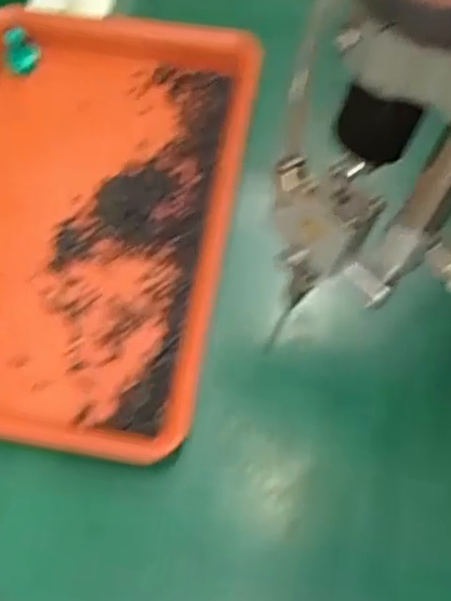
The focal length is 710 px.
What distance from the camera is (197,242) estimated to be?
0.364 m

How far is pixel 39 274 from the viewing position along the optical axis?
0.356m

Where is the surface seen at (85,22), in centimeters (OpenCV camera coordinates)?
(-7.8, -15.4, 39.6)

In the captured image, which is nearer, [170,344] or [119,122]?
[170,344]

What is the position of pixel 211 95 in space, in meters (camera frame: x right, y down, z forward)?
(-0.008, -0.112, 0.396)

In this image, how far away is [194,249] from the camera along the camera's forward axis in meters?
0.360

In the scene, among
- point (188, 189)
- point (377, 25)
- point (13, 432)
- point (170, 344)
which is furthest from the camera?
point (188, 189)

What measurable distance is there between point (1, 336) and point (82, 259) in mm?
56

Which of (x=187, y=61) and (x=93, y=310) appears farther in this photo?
(x=187, y=61)

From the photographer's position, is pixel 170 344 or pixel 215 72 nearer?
pixel 170 344

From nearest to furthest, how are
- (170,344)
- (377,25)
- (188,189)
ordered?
(377,25) < (170,344) < (188,189)

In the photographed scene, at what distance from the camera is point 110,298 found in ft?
1.142

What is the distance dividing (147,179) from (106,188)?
0.022m

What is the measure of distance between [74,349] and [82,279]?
1.46 inches

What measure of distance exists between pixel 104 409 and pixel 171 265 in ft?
0.262

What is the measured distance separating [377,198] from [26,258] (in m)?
0.199

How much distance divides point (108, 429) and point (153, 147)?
15.8 centimetres

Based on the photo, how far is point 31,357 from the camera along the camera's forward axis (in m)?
0.336

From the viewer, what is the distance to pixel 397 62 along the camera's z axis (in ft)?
0.565

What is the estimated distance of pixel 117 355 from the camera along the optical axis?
1.110ft

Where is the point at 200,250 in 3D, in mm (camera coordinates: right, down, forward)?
(-13, -25, 361)

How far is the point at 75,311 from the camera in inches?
13.60

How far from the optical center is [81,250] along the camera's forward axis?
360 millimetres
